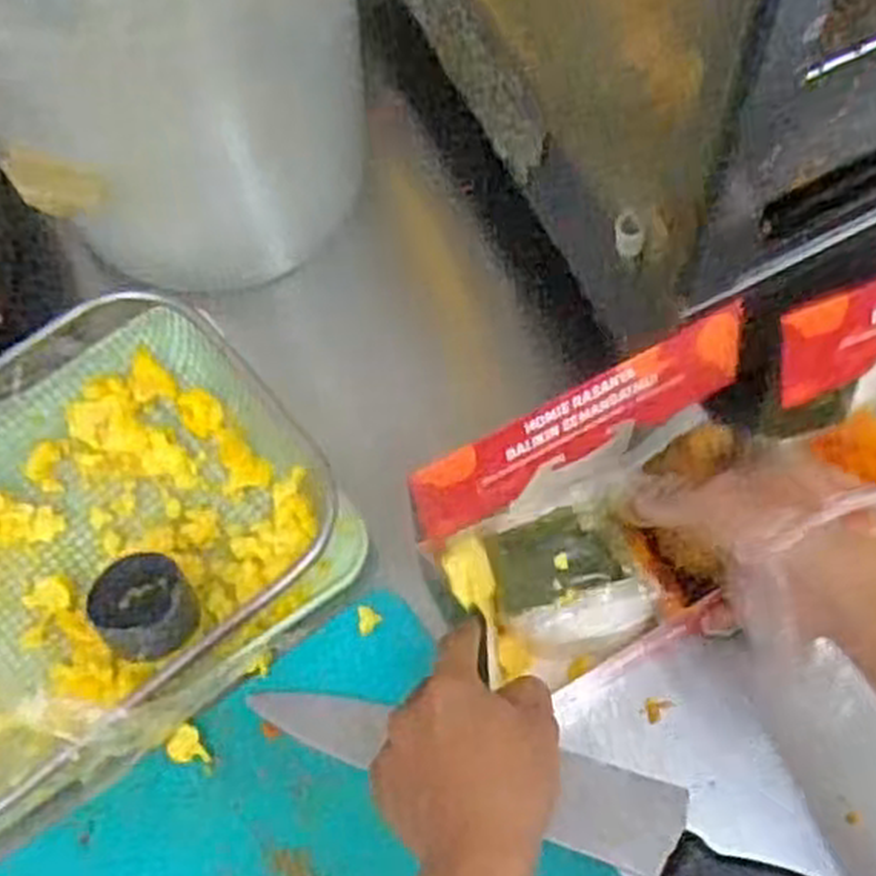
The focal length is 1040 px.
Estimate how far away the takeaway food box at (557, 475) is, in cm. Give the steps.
Edge pixels: (411, 514), (741, 338)
True size ≈ 19.2 cm
Size in pixels = √((741 - 411)² + (514 - 338)²) = 374 px
Distance = focal length · true size / size in pixels = 1040 · 19.2 / 374 = 53.4 cm
